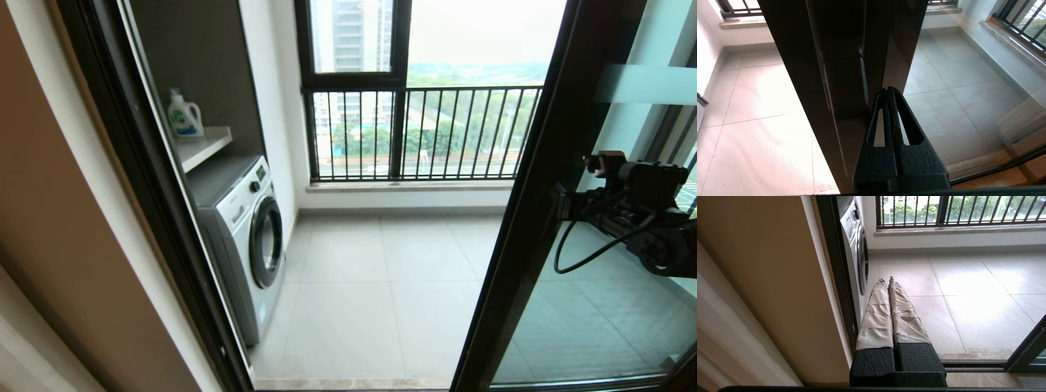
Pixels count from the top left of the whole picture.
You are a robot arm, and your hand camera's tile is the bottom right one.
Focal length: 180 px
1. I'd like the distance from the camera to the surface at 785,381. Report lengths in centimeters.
About 54.0 centimeters from the camera.
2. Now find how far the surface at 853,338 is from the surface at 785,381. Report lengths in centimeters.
approx 27.7 centimeters
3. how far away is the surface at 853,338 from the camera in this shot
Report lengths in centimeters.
The camera is 72.2 centimeters from the surface at 853,338.
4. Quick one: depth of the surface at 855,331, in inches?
About 28.0 inches.
